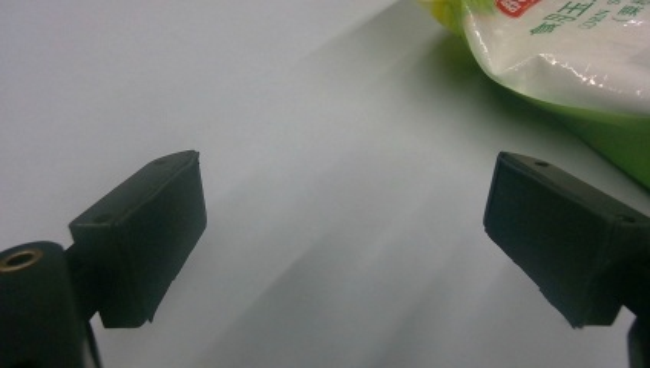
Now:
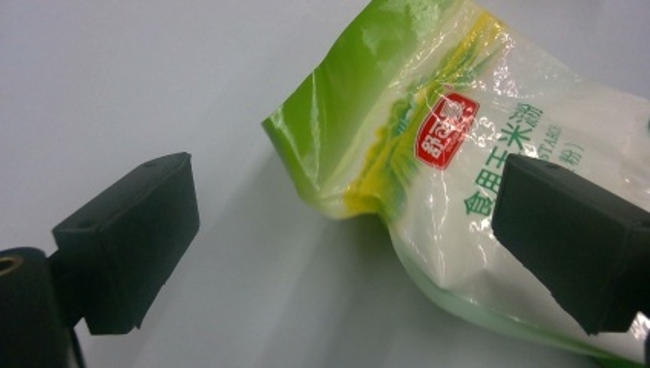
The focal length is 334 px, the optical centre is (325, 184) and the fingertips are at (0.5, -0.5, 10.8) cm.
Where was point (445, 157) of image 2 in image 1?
[520, 11]
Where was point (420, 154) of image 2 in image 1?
[499, 6]
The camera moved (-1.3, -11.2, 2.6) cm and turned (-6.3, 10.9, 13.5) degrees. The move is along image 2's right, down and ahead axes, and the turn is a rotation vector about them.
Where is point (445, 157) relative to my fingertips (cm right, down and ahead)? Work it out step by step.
Match in image 1: (520, 11)
Lens distortion: small
Without the rotation = (520, 11) rotated by (6.3, -10.9, -13.5) degrees = (405, -57)
Shift in y = -57 − 157 = -214 px
Pixels from centre = -57 − 184 = -241 px
Depth = (focal length × move down − pixels from centre × move ahead) / shift = (334 × (-11.2) − (-241) × 2.6) / (-214) = (-3740.8 − (-626.6)) / (-214) = -3114.2 / (-214) = 14.6 cm
Right of the camera = (x − centre x) × depth / focal length = (445 − 325) × 14.6 / 334 = 5.2 cm
Down from the camera = (y − centre y) × depth / focal length = (157 − 184) × 14.6 / 334 = -1.2 cm
From the fingertips = (right, down, depth) − fingertips = (5.2, -1.2, 14.6) − (0.5, -0.5, 10.8) = (4.7, -0.7, 3.8) cm
Is that point where the fingertips would close? no
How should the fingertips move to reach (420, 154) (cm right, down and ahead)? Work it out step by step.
Match in image 1: (499, 6)
Lens distortion: small
Without the rotation = (499, 6) rotated by (6.3, -10.9, -13.5) degrees = (385, -59)
Shift in y = -59 − 154 = -213 px
Pixels from centre = -59 − 184 = -243 px
Depth = (focal length × move down − pixels from centre × move ahead) / shift = (334 × (-11.2) − (-243) × 2.6) / (-213) = (-3740.8 − (-631.8)) / (-213) = -3109 / (-213) = 14.6 cm
Right of the camera = (x − centre x) × depth / focal length = (420 − 325) × 14.6 / 334 = 4.2 cm
Down from the camera = (y − centre y) × depth / focal length = (154 − 184) × 14.6 / 334 = -1.3 cm
From the fingertips = (right, down, depth) − fingertips = (4.2, -1.3, 14.6) − (0.5, -0.5, 10.8) = (3.7, -0.8, 3.8) cm
Is that point where the fingertips would close? no
